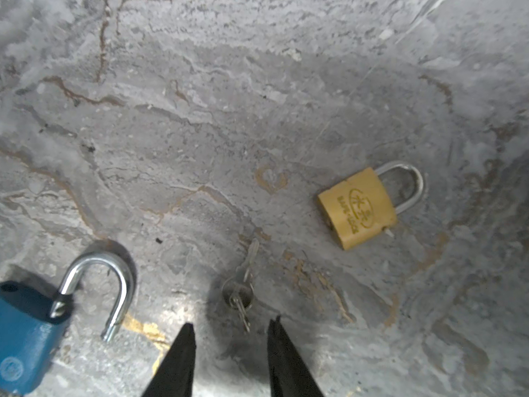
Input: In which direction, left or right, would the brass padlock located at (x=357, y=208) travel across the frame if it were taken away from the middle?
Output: right
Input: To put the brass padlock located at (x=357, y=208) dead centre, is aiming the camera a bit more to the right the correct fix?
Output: yes
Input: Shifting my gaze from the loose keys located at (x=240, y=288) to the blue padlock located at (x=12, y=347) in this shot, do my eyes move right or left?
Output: left
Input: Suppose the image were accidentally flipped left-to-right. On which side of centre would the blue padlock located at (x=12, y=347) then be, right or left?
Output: right
